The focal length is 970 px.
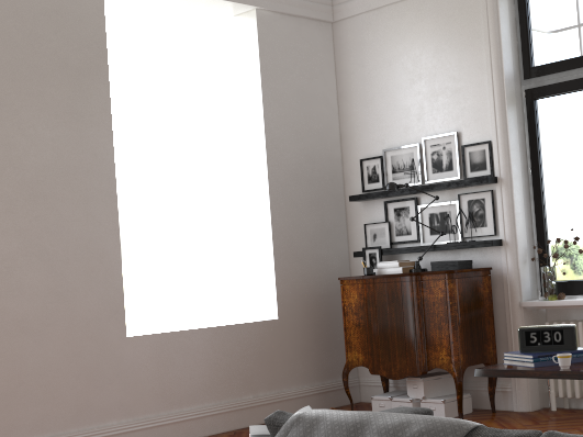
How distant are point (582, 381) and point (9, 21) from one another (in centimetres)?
522

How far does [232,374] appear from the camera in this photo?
8.15 metres

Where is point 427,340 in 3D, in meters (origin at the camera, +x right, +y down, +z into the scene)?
(1.10, 1.00, 7.91)

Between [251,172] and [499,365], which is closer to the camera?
[499,365]

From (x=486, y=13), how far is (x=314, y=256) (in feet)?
8.59

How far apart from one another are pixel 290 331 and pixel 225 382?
884 mm

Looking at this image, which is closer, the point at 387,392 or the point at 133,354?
the point at 133,354

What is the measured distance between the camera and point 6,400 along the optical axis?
21.8 ft

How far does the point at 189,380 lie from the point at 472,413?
2374 mm

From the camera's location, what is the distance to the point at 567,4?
804cm

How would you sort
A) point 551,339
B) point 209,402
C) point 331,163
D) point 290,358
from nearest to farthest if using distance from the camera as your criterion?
point 551,339, point 209,402, point 290,358, point 331,163

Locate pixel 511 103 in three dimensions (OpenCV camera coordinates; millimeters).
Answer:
(1825, -953, 8166)

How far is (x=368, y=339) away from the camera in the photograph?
8293 mm

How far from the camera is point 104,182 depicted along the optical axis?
24.3 ft

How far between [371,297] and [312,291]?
0.85 m

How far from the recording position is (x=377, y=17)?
357 inches

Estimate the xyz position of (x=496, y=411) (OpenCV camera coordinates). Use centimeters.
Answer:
(172, 161, 814)

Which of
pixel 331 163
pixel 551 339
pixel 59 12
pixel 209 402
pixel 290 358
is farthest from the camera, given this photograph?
pixel 331 163

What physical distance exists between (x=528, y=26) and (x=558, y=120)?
844mm

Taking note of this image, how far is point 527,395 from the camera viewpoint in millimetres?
8000

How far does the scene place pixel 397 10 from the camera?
29.2 ft

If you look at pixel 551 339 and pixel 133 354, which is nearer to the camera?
pixel 551 339

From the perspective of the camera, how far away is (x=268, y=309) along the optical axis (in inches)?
341
